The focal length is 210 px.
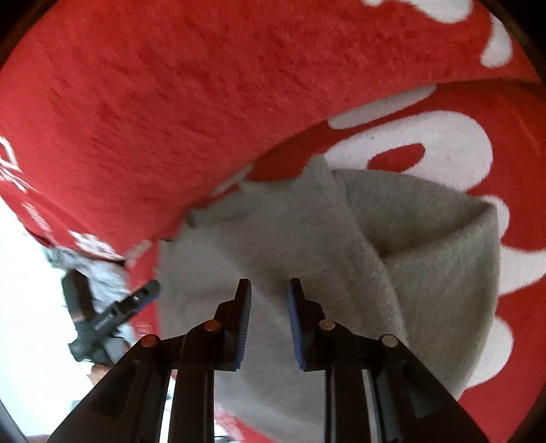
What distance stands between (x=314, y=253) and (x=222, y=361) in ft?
0.366

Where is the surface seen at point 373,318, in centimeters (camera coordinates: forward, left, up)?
(11.4, -6.6, -5.5)

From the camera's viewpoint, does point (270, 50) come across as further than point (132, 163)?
No

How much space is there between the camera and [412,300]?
0.350ft

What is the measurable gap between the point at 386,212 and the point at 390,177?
2.4cm

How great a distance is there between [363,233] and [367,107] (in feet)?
0.345

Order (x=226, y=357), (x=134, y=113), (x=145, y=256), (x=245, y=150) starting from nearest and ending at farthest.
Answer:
(x=226, y=357) < (x=134, y=113) < (x=245, y=150) < (x=145, y=256)

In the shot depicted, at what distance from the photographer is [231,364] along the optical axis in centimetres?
6.3

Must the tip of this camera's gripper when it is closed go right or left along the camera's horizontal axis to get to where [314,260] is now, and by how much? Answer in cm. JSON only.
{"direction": "right", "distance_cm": 3.3}

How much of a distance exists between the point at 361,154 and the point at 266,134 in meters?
0.074

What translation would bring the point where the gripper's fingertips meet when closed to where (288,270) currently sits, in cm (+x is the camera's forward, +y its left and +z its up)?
(3.8, -1.5, 0.5)

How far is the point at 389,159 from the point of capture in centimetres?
12.9

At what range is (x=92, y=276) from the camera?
2.322 feet

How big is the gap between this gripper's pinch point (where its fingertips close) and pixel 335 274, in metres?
0.048

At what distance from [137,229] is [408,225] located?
41.2 cm

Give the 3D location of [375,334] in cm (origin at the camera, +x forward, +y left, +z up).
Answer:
(11.0, -6.8, -6.5)

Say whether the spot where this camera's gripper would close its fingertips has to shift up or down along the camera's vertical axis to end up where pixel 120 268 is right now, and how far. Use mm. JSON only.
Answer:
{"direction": "down", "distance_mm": 128}

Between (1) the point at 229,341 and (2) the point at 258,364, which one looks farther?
(2) the point at 258,364

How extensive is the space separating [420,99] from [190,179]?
0.720 ft

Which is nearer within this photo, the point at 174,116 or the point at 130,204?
the point at 174,116

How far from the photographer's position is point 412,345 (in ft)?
0.319

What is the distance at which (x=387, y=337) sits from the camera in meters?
0.064

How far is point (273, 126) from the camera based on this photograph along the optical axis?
136 mm

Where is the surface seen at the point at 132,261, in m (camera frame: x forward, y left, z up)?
(0.715, 0.549, -0.120)

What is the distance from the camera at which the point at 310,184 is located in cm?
16.8

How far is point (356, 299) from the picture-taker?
0.126m

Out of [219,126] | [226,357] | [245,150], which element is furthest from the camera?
[245,150]
